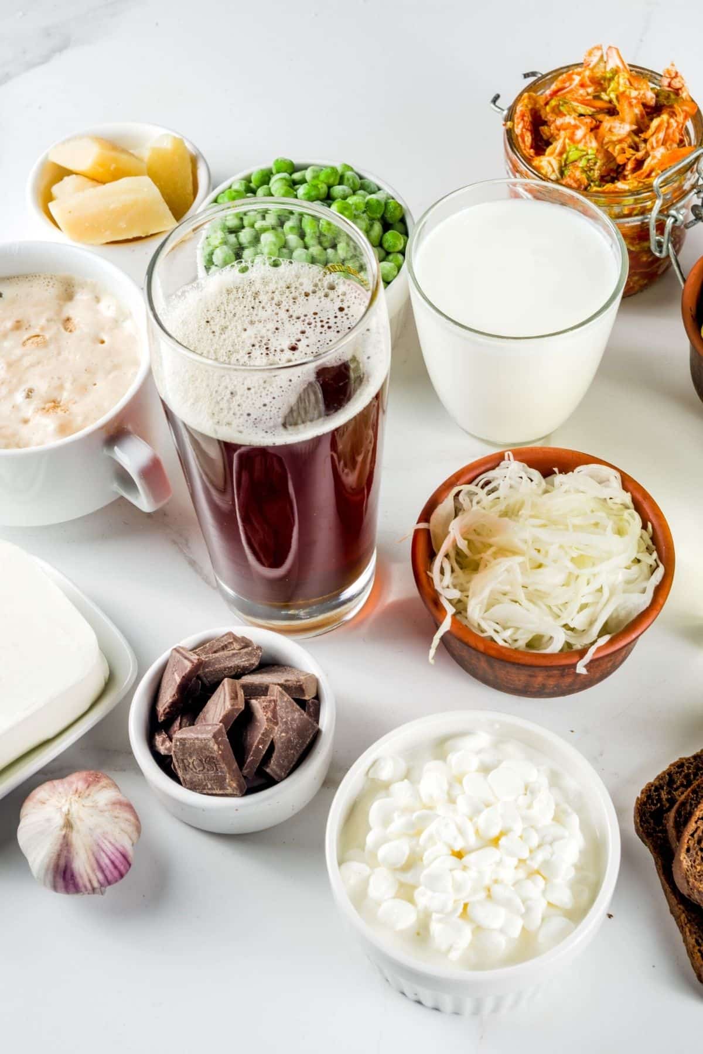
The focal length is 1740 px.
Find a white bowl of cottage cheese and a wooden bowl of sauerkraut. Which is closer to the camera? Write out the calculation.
White bowl of cottage cheese: pixel (471, 858), depth ≈ 60.1 cm
Wooden bowl of sauerkraut: pixel (541, 569), depth ≈ 66.5 cm
Comparison: 60.1 < 66.5
Answer: white bowl of cottage cheese
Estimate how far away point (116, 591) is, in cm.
71.9
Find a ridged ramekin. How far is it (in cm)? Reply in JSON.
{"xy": [453, 978], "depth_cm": 56.9}
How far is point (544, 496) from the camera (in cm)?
68.3
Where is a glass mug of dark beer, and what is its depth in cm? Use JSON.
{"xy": [276, 400], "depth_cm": 58.9}
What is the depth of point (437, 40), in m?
0.930
